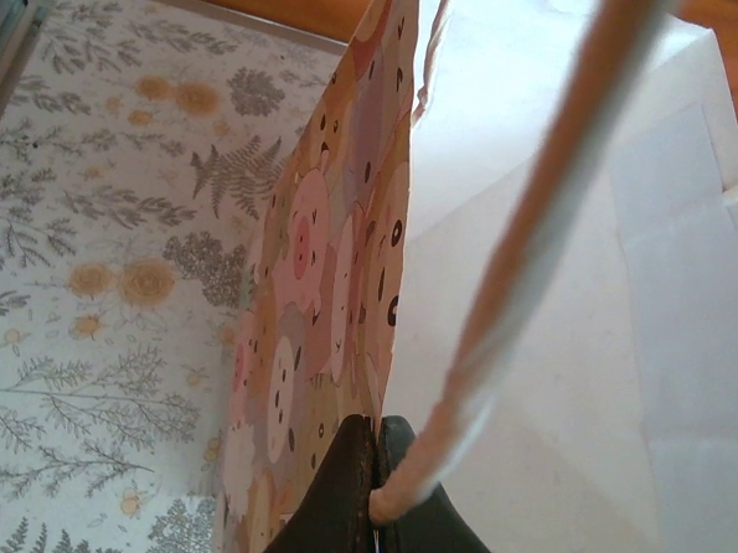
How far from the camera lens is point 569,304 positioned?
0.23 metres

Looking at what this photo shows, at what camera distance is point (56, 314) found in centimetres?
36.0

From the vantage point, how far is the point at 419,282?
0.20 metres

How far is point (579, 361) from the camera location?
224 millimetres

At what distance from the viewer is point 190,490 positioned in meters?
0.35

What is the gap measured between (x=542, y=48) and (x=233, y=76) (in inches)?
16.02

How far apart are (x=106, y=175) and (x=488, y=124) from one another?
357 millimetres

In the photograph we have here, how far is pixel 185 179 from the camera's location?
0.43 m

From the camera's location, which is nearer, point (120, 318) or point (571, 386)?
point (571, 386)

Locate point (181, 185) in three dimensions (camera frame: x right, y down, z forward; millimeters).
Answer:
(-168, -82, 429)

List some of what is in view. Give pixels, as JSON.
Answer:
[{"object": "cord handle", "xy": [548, 199]}]

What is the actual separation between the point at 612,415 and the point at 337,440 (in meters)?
0.18

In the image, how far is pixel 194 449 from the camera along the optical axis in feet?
1.17

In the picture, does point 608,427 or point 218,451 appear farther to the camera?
point 218,451

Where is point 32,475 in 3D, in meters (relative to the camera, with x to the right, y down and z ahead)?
(-0.227, 0.134, 0.322)

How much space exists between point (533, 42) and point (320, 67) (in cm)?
42.1

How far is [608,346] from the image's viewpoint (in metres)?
0.22

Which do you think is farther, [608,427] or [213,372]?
[213,372]
